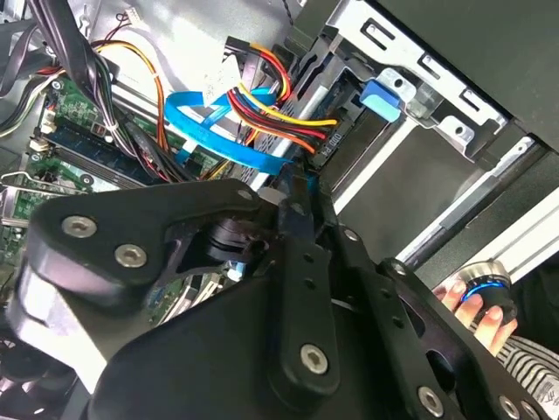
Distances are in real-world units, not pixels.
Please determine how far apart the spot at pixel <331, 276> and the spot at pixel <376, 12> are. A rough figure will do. 87mm
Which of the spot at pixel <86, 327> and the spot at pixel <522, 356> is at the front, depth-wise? The spot at pixel <86, 327>
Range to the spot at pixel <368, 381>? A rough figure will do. 72mm
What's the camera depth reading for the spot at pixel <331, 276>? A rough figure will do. 114mm
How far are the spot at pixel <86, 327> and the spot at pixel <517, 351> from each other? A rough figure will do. 877mm
